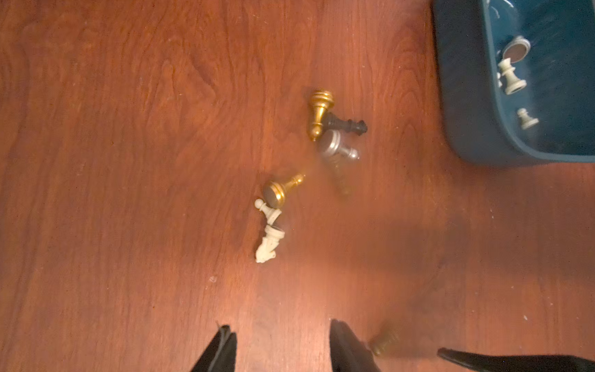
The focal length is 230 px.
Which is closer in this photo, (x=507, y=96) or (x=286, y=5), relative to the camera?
(x=286, y=5)

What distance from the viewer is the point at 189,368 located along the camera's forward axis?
0.17m

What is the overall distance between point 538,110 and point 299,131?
13.25 inches

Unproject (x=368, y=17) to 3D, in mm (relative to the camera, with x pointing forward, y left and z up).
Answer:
(285, -83, 186)

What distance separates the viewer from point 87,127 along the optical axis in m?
0.18

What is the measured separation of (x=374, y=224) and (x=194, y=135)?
19.5 cm

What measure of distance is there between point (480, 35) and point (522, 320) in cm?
29.8

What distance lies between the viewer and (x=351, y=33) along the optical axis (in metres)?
0.28

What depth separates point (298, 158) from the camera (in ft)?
0.76

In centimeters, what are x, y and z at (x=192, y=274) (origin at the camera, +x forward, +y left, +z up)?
(18.7, 8.8, -7.0)

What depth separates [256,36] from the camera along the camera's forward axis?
0.792 ft

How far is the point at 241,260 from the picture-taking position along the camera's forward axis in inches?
7.90

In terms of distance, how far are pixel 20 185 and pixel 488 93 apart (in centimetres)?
40.3

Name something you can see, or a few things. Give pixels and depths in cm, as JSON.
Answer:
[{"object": "white pawn", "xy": [267, 208], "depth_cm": 20.6}, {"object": "white knight", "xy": [269, 245], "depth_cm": 19.9}, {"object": "gold pawn", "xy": [319, 112], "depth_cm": 23.2}, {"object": "teal storage box", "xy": [461, 94], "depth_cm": 25.6}]

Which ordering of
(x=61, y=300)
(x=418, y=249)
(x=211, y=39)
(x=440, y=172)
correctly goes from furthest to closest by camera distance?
(x=440, y=172)
(x=418, y=249)
(x=211, y=39)
(x=61, y=300)

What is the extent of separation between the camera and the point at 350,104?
0.26 m

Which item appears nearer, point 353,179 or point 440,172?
point 353,179

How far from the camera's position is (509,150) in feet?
0.77
